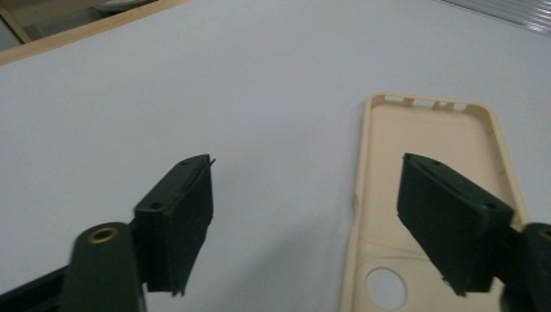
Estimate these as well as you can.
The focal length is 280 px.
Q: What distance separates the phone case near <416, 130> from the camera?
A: 18.7 cm
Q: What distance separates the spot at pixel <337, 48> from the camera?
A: 25.7 cm
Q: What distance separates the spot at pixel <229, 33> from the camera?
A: 29.1 cm
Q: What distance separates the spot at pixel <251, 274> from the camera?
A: 13.6 cm
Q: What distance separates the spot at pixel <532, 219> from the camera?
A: 14.3 cm
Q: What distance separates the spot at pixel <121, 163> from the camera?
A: 18.8 cm
